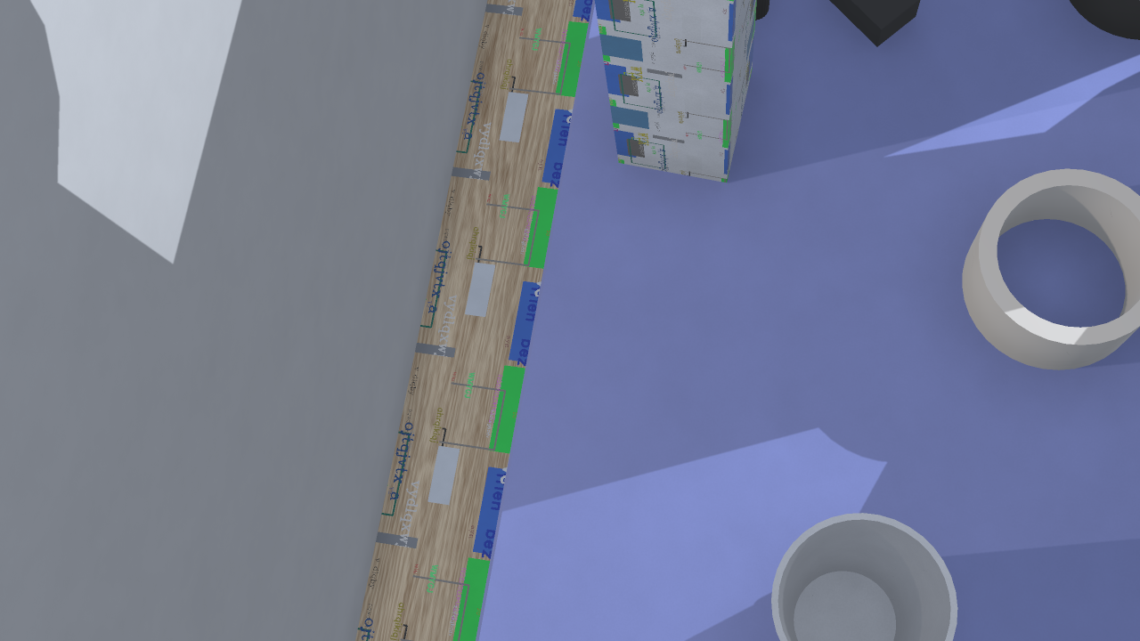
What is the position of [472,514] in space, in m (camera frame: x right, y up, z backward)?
(-0.111, -0.221, -1.601)

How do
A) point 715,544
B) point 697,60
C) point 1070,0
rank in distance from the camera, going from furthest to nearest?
point 1070,0 → point 715,544 → point 697,60

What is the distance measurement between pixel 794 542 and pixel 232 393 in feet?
1.955

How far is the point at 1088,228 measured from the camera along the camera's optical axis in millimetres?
757

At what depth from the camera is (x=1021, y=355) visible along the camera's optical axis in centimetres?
73.2

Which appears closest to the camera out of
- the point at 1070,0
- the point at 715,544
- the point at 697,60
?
the point at 697,60

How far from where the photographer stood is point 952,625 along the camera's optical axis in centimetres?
61.6

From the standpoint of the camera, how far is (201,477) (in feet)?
3.479

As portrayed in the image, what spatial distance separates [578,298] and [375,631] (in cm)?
90.3

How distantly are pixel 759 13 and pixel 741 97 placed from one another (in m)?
0.073

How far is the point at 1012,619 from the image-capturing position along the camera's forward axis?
2.309ft

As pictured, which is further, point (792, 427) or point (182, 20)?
point (182, 20)

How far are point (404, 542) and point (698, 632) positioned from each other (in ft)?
3.028

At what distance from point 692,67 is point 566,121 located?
1081 mm

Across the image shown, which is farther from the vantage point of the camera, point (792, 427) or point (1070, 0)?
point (1070, 0)

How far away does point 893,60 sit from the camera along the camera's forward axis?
0.799m

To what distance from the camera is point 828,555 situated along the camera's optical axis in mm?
682

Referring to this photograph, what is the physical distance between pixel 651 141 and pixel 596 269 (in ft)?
0.255

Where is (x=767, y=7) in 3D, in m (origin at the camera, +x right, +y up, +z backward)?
(0.113, 0.180, -0.807)

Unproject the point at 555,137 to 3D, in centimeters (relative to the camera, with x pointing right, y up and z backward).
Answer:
(-1.8, 22.6, -172.8)

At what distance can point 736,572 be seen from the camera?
72.3 centimetres

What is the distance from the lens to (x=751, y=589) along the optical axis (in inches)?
28.34
